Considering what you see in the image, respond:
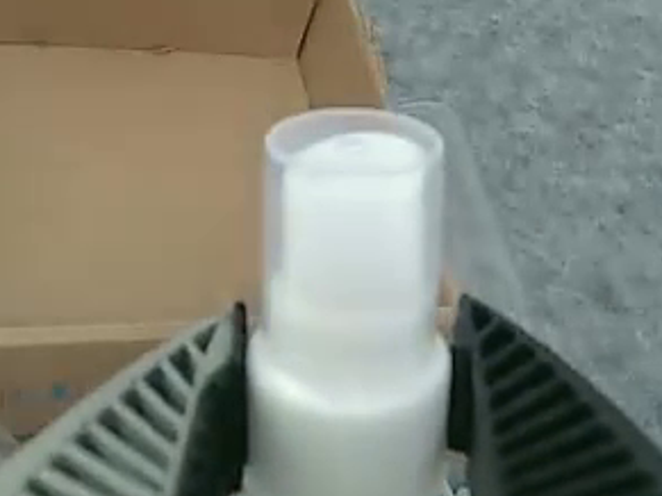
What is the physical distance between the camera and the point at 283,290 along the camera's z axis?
118 mm

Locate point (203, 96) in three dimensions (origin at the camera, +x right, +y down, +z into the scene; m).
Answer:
(-0.053, -0.063, 0.428)

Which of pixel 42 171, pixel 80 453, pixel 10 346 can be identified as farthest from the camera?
pixel 42 171

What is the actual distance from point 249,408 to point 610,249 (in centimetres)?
34.1

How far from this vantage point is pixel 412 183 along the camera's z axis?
0.114 metres

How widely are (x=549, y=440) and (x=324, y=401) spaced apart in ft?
0.093

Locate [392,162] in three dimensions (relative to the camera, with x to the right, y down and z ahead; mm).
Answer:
(7, -10, 115)

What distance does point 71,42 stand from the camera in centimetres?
42.4

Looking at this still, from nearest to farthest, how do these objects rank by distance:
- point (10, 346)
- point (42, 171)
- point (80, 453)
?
point (80, 453) → point (10, 346) → point (42, 171)

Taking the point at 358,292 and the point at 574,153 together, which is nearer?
the point at 358,292

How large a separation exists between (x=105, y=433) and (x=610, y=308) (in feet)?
1.136

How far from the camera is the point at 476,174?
44.3cm

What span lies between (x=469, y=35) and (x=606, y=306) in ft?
0.512

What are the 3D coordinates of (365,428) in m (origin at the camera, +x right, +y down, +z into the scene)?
(0.004, 0.021, 0.119)

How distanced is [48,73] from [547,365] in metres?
0.345

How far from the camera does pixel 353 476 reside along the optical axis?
12.3 cm

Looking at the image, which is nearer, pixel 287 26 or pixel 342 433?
pixel 342 433

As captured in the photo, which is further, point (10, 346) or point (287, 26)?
point (287, 26)

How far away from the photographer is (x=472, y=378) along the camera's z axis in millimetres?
114

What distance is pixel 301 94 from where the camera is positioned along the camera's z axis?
1.445 ft

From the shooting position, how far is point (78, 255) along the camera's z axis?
373 millimetres

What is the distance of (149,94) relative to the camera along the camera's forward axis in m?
0.422
